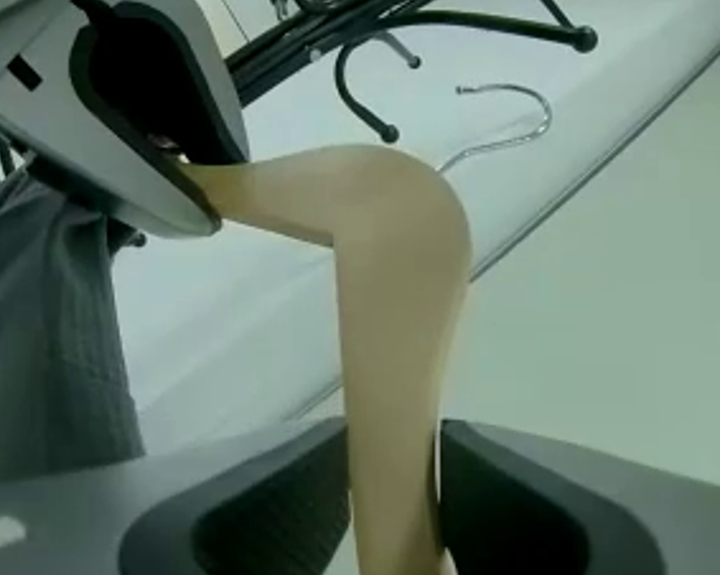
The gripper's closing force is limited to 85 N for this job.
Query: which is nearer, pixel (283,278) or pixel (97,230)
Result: pixel (97,230)
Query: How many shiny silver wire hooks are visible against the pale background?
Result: There is one shiny silver wire hook.
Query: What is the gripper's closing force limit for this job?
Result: 85 N
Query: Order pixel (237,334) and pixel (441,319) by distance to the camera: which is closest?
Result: pixel (441,319)
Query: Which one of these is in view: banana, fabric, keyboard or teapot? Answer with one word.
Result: Fabric
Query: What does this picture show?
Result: A close-up from a gripper's camera shows a light wooden hanger-like piece held between dark-padded jaws, with black ball-tipped hooks, a silver hook and dark grey fabric nearby.
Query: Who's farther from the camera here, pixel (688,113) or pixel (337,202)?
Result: pixel (688,113)
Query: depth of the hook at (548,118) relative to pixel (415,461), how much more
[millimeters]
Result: 432
